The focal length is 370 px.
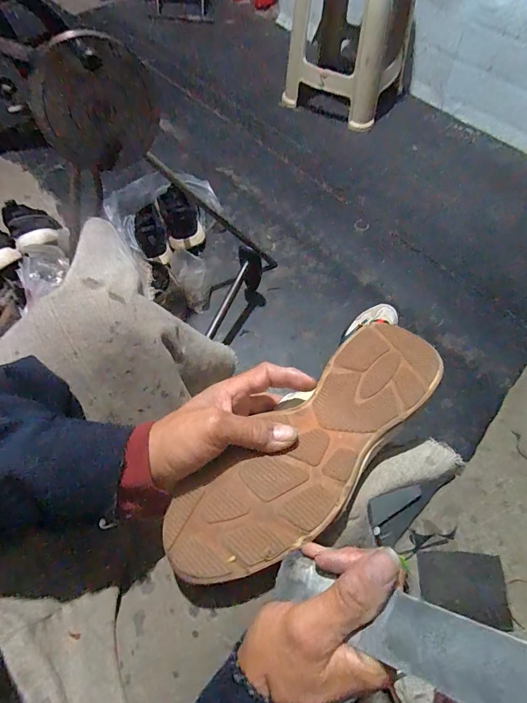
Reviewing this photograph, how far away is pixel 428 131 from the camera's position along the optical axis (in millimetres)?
1109

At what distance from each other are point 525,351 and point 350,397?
72.2 cm

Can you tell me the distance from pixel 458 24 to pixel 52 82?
1.052m

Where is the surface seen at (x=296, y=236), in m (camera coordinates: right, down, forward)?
(0.087, -0.284, 0.939)

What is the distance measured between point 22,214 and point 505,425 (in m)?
1.039

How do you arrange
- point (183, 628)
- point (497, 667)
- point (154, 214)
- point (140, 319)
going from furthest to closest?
1. point (154, 214)
2. point (140, 319)
3. point (183, 628)
4. point (497, 667)

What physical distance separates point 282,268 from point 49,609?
746mm

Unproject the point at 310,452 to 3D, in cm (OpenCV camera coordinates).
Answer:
(3.7, 7.7, 28.0)

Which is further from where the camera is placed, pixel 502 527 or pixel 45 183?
pixel 45 183

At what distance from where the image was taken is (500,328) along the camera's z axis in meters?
0.834

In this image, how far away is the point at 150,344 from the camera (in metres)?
0.366

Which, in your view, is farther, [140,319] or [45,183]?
[45,183]

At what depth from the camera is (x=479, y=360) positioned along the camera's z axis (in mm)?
800

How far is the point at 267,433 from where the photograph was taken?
0.273 metres

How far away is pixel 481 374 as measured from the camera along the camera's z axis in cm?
78.8

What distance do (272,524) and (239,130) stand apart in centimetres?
115.1

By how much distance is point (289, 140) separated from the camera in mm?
1097

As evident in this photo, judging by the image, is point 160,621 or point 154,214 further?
point 154,214

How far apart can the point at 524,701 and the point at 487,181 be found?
129.2 centimetres

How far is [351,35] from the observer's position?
114.5cm

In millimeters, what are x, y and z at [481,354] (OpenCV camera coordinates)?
(486, 9, 805)

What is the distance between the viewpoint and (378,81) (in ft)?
3.458

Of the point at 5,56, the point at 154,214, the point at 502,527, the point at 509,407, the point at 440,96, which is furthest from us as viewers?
the point at 440,96
